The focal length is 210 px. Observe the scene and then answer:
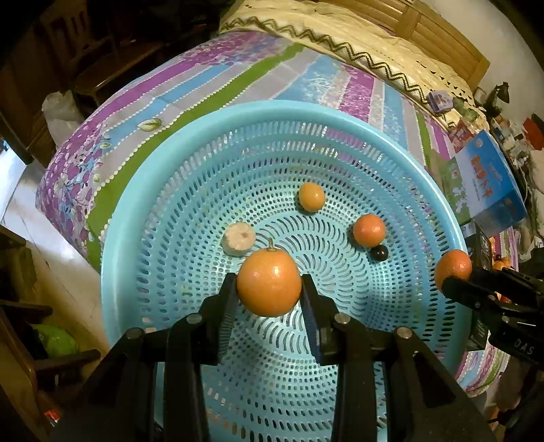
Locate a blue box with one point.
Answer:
[489, 183]

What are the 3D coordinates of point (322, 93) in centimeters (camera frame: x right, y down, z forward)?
(11.5, -30.2, 39.3)

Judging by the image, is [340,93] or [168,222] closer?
[168,222]

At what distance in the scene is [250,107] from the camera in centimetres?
18.1

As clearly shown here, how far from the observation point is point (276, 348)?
0.194 meters

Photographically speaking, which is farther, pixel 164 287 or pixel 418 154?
pixel 418 154

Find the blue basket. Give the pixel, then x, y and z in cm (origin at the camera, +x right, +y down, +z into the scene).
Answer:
(143, 190), at (-8.9, -2.5, 12.5)

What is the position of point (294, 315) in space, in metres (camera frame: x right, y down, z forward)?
(0.025, 0.096, 0.212)

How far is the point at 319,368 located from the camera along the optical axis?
189 mm

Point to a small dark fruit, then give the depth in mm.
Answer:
[378,252], 250 mm

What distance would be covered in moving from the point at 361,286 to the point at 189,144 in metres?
0.249

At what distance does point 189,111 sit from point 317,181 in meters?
0.245

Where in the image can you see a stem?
[271,244]

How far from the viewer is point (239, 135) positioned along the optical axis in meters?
0.191

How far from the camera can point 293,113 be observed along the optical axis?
200 millimetres

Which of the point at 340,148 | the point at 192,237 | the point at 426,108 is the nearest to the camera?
the point at 192,237

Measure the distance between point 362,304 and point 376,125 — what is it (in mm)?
382

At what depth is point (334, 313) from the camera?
0.277 ft

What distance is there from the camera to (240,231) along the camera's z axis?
0.216m

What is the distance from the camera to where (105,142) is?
238 mm

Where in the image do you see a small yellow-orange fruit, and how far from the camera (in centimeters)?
(311, 196), 25.1 centimeters

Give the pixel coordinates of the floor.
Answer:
(20, 190)

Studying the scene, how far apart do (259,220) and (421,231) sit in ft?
0.696
